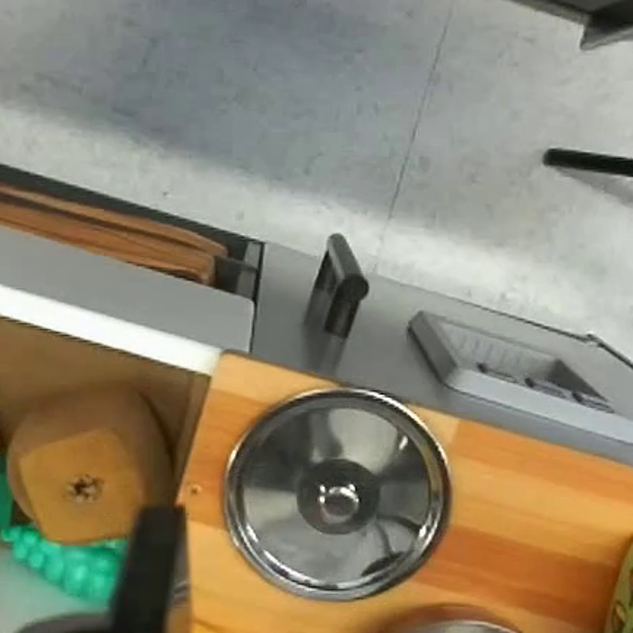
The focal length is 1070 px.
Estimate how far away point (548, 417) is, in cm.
50.6
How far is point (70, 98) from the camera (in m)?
0.945
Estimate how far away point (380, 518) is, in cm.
46.6
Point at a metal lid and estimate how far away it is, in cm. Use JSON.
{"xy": [336, 480], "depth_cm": 46.1}
